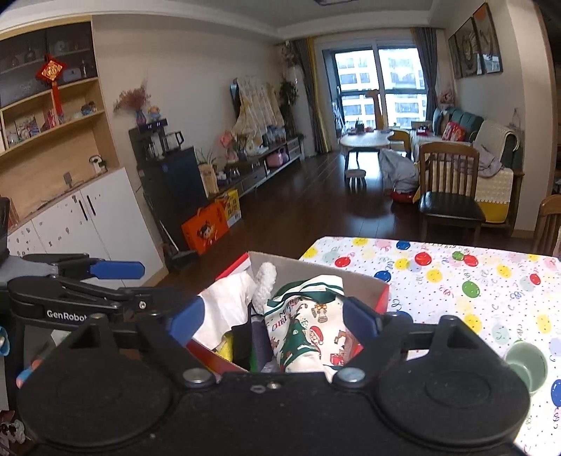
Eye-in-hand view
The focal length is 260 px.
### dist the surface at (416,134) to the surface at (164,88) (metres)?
3.376 metres.

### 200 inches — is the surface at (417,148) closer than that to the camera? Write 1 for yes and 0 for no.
1

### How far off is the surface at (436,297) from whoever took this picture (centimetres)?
42.7 centimetres.

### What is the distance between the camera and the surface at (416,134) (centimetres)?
324.7 centimetres.

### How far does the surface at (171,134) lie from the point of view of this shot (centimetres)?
214.2 centimetres.

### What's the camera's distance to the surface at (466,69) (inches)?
82.1 inches.

